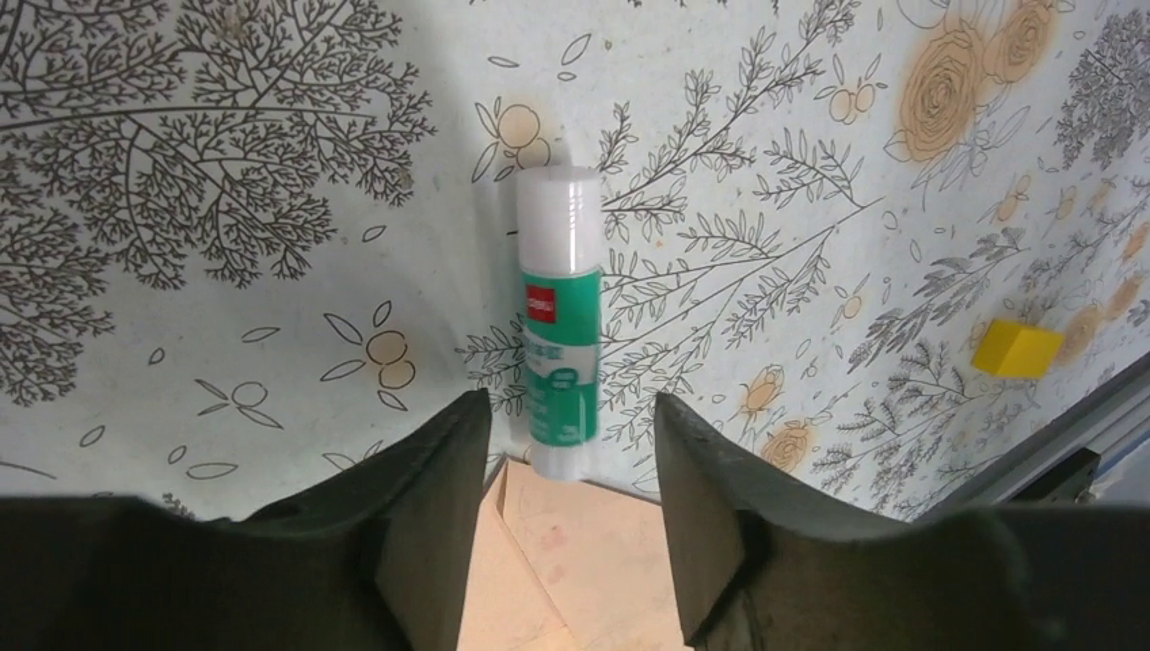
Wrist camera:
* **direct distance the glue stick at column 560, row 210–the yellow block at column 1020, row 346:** 256 mm
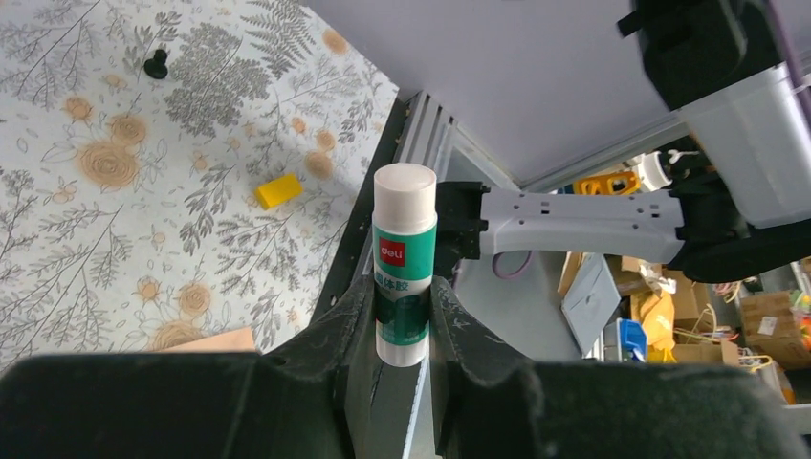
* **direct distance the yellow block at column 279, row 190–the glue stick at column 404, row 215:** 372 mm
